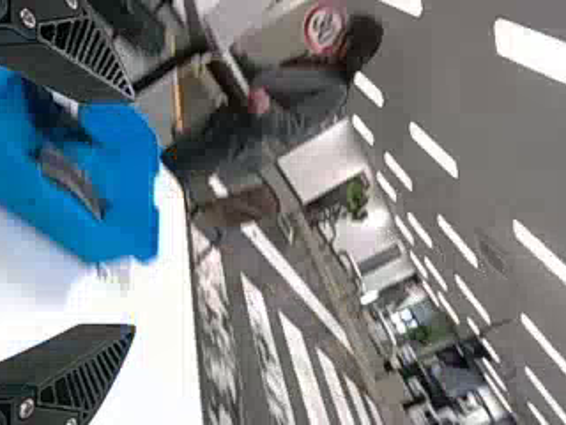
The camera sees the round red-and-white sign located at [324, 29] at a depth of 375 centimetres.
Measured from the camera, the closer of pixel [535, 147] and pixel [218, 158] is pixel [218, 158].
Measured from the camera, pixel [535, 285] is 468 centimetres away.
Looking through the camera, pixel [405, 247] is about 804 centimetres away.
